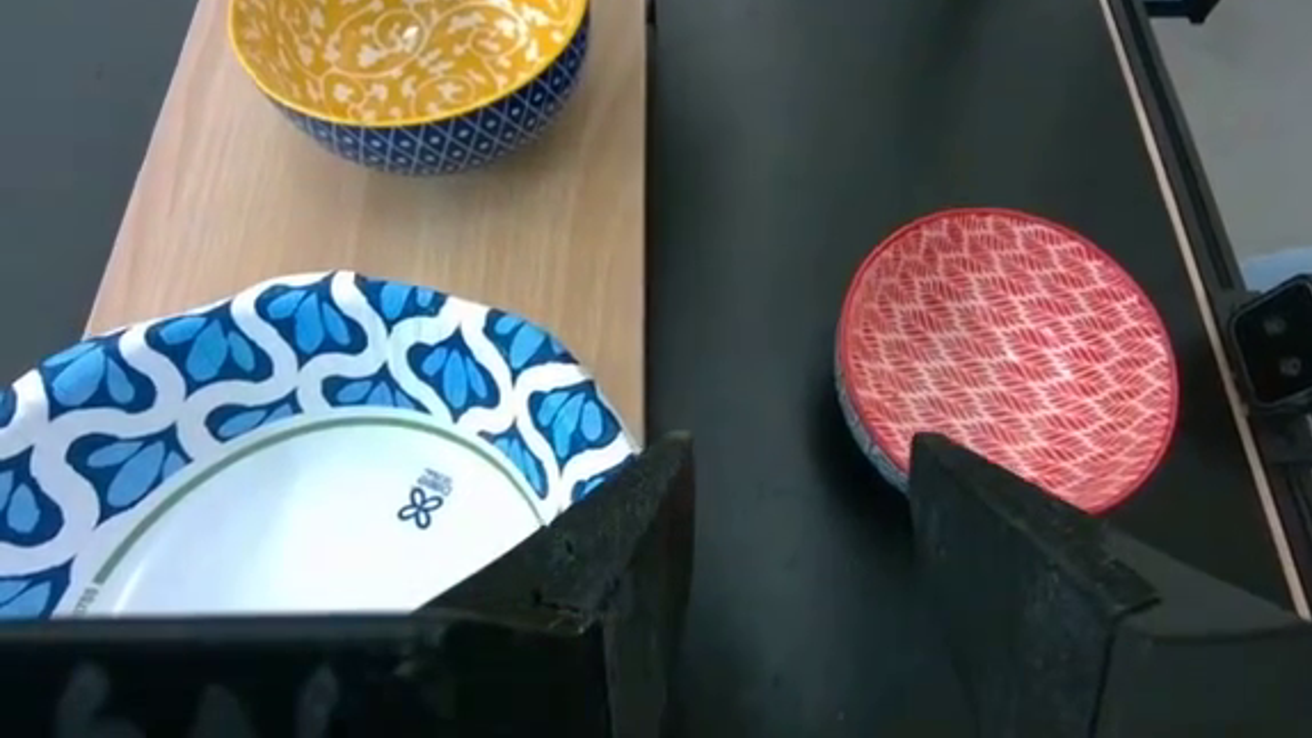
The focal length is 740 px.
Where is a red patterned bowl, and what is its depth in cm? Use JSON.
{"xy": [1002, 339], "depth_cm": 31.3}
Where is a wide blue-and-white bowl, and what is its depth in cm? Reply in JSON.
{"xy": [328, 353], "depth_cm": 20.5}
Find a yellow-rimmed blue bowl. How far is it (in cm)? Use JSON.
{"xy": [408, 17], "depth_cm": 29.7}
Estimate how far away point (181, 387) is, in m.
0.197
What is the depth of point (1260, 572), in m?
0.289
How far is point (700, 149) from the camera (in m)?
0.351
